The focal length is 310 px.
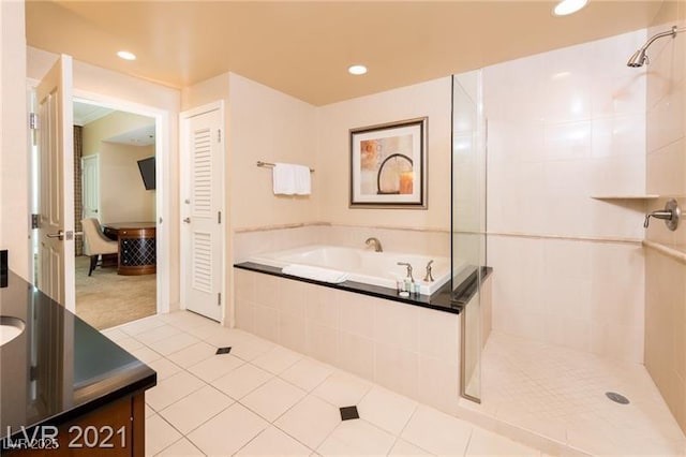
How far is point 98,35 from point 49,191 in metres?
1.10

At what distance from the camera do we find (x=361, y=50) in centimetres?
229

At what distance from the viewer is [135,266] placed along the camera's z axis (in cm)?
483

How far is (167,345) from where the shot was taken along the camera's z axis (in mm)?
2412

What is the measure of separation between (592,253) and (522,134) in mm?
1002

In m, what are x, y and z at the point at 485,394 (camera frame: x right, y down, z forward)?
(0.79, 0.92, 1.75)

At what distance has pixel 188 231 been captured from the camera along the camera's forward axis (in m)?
3.09

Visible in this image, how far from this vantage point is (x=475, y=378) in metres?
1.75

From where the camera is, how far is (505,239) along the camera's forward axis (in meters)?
2.56

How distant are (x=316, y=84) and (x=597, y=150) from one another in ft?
7.50

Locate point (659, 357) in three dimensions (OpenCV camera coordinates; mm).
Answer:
(1813, 740, 1799)

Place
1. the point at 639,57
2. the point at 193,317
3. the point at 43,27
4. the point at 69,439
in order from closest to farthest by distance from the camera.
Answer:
the point at 69,439 < the point at 639,57 < the point at 43,27 < the point at 193,317

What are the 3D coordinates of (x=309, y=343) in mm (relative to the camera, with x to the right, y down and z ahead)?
(-242, 827, 2254)

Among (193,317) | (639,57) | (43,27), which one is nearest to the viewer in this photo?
(639,57)

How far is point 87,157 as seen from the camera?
5996mm

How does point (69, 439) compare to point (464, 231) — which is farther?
point (464, 231)

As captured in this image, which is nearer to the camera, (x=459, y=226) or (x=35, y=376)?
(x=35, y=376)

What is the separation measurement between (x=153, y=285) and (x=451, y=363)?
402cm

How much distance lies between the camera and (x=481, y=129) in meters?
2.39

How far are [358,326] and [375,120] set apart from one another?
208cm

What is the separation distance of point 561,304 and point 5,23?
3.54 metres

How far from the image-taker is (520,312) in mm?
2502

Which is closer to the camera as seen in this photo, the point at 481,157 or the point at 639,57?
the point at 639,57
